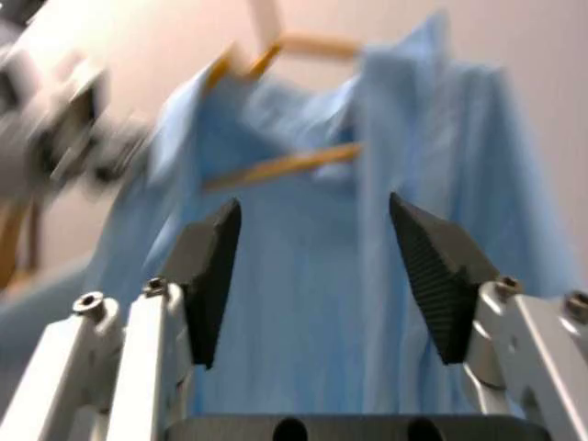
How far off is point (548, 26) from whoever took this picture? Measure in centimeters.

50.4 cm

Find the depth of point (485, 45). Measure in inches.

22.0 in

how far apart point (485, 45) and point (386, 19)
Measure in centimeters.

21.4 cm

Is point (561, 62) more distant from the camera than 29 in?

No

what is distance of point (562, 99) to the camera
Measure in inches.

19.4 in

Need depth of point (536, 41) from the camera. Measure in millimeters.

513 mm

